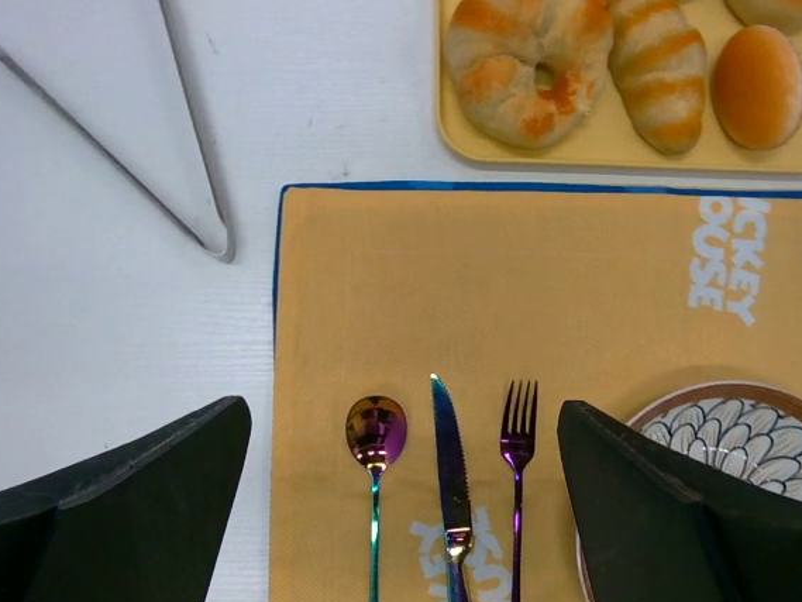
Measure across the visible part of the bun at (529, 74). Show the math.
Real size ≈ 10.6 cm
Edge pixels: (450, 74), (606, 74)
Size in pixels = 606 - 450 = 156 px
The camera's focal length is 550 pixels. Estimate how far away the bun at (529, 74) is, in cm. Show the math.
Depth = focal length * real size / size in pixels = 550 * 10.6 / 156 = 37.4 cm
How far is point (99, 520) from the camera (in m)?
0.083
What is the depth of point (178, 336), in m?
0.368
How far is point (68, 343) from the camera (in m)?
0.364
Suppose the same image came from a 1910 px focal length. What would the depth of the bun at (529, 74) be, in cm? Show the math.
Depth = focal length * real size / size in pixels = 1910 * 10.6 / 156 = 129.8 cm
